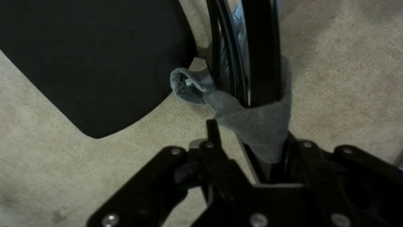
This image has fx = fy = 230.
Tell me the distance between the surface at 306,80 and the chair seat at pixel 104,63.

Approximately 844 mm

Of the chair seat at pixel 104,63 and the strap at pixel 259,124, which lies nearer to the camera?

The strap

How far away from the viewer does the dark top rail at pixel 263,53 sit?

Approximately 135 mm

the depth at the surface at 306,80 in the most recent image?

Approximately 1027 mm

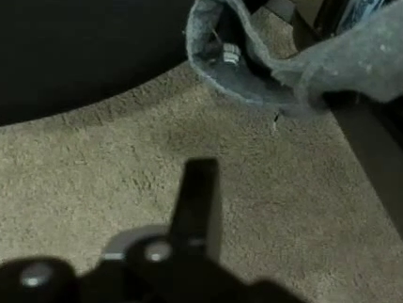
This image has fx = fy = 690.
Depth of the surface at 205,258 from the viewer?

Approximately 116 mm

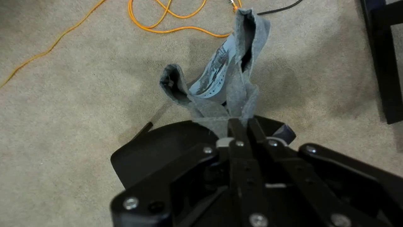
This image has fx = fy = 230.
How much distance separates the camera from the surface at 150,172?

Approximately 755 mm

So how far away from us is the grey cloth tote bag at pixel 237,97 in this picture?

Approximately 177 mm

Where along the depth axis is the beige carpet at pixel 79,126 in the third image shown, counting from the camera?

Approximately 1259 mm

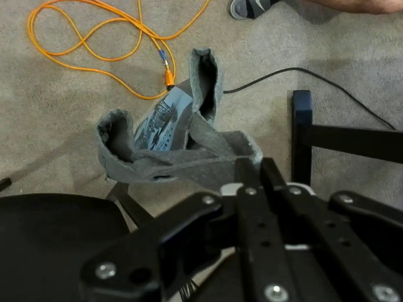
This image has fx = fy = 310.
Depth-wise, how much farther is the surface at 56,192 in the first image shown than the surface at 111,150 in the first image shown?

Approximately 206 mm

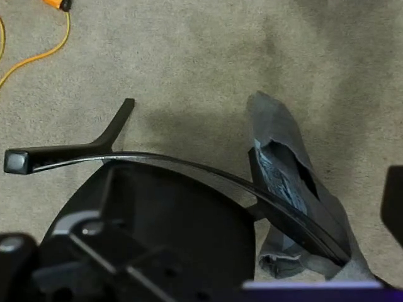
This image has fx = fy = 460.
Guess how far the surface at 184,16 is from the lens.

Approximately 1299 mm

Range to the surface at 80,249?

Approximately 109 mm

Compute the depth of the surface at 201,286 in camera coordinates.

Approximately 89 mm

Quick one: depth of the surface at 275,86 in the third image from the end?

Approximately 1156 mm

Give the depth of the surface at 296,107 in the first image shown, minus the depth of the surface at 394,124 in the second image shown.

899 mm

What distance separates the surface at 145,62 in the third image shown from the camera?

Approximately 1160 mm

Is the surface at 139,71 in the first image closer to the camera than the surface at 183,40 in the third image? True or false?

True

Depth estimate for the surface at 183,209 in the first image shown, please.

Approximately 1486 mm

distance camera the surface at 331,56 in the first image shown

Approximately 967 mm

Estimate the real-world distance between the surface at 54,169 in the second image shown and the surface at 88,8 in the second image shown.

Approximately 636 mm

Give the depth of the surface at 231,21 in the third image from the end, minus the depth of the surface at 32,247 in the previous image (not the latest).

381 mm

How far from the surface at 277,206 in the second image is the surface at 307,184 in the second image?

Approximately 62 mm

